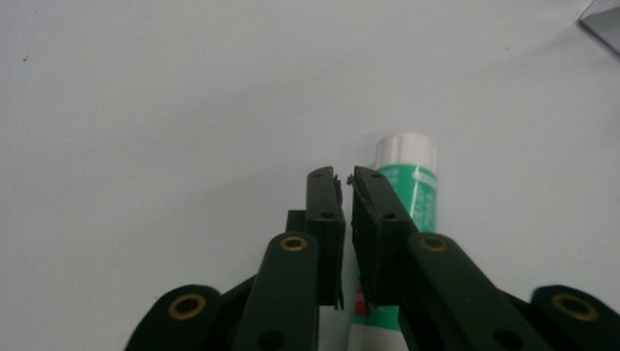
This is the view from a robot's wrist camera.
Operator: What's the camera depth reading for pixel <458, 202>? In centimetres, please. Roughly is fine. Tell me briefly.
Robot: The camera depth at pixel <458, 202> is 14cm.
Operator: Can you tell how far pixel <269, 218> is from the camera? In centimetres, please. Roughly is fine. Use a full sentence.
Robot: From where the picture was taken, pixel <269, 218> is about 13cm away.
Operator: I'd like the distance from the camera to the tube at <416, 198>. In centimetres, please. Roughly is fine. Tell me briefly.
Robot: Measured from the camera, the tube at <416, 198> is 11cm away.
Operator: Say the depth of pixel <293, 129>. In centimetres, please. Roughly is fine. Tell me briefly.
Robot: Along the camera's viewing axis, pixel <293, 129> is 15cm out.
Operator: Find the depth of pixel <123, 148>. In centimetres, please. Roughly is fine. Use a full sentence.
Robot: From where the picture was taken, pixel <123, 148> is about 14cm away.
